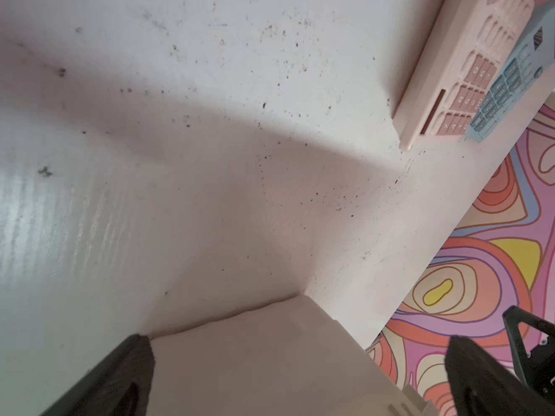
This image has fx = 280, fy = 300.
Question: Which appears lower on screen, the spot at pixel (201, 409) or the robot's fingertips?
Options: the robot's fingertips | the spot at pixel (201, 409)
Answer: the spot at pixel (201, 409)

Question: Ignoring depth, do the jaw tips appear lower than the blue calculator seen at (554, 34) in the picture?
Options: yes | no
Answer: yes

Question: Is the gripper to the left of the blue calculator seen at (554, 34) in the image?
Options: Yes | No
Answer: Yes

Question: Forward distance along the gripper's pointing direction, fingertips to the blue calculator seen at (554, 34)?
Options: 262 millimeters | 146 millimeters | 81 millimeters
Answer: 262 millimeters

